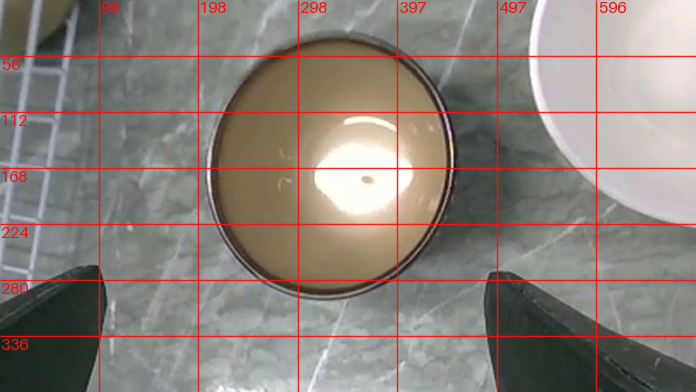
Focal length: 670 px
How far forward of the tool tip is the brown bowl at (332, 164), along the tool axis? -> 15.2 cm
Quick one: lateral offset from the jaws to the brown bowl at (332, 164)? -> 1.3 cm to the right
